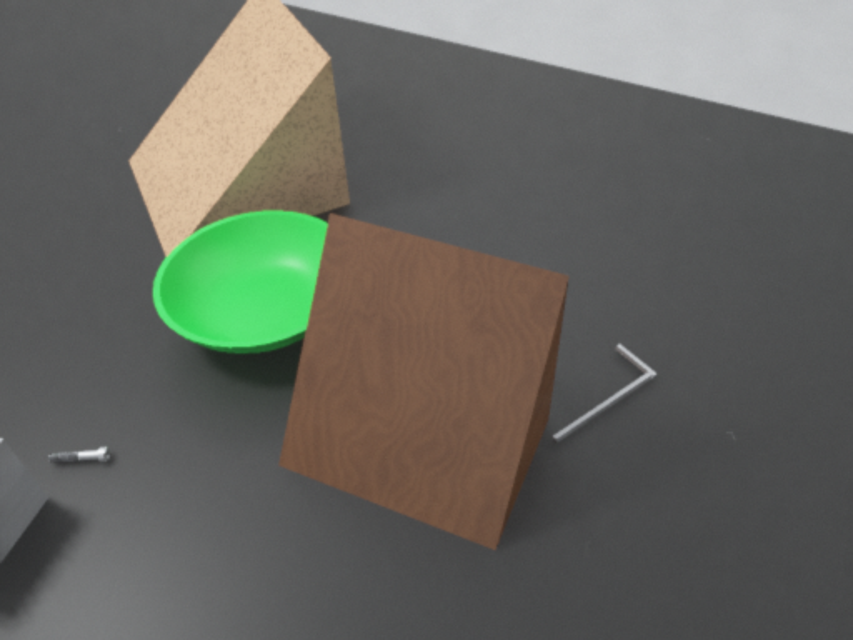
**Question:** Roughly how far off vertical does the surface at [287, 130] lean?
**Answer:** 1°.

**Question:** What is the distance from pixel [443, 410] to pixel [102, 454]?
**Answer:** 14.7 cm.

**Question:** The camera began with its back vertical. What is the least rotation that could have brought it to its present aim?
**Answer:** 46°.

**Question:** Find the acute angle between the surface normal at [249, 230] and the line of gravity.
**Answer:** 59°.

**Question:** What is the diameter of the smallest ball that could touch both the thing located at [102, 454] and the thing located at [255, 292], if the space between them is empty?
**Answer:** 5.6 cm.

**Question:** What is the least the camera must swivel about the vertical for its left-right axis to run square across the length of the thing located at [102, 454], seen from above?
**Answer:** 89°.

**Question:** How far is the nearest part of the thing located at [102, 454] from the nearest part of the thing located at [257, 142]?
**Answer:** 12.3 cm.

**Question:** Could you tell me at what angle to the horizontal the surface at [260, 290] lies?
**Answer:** 0°.

